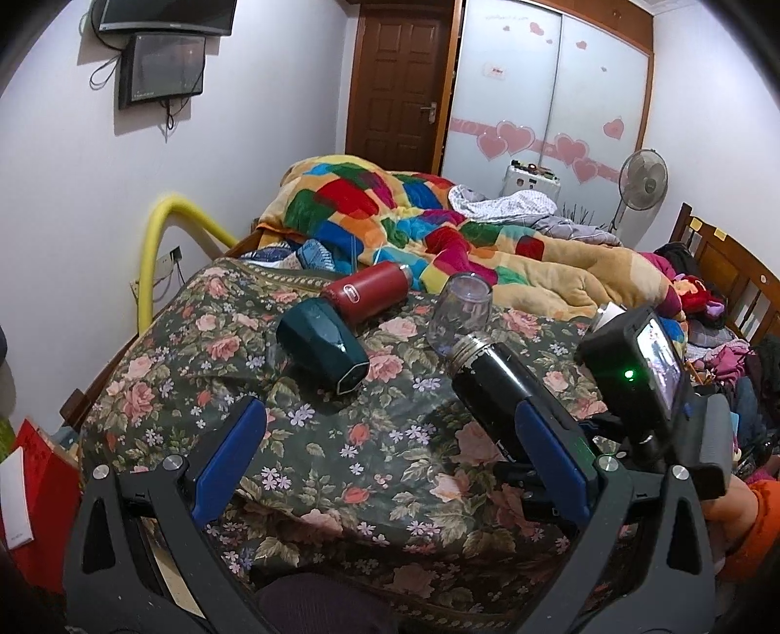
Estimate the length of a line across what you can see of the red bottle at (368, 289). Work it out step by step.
Physical size ≈ 5.5 cm
Edges: (360, 272), (380, 312)
Size in the image = √((380 - 360)² + (312 - 272)²) = 45 px
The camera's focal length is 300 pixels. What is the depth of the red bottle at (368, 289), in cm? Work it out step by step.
Depth = focal length × physical size / size in the image = 300 × 5.5 / 45 = 36.7 cm
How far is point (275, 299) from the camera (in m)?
0.57
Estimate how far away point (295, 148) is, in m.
1.86
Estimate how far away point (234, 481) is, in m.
0.08
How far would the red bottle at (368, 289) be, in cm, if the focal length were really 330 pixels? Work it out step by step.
Depth = focal length × physical size / size in the image = 330 × 5.5 / 45 = 40.3 cm
